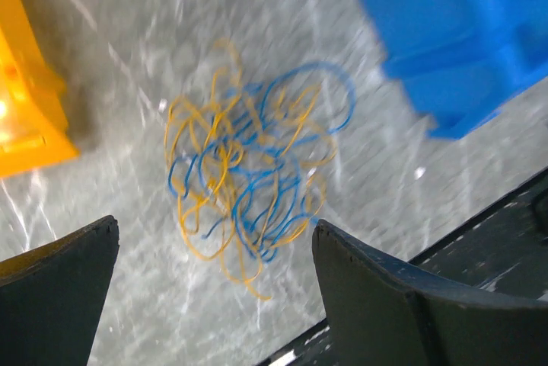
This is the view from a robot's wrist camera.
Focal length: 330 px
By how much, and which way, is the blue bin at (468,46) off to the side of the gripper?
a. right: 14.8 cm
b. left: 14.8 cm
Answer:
a
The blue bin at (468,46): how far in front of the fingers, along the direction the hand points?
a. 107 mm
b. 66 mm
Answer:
a
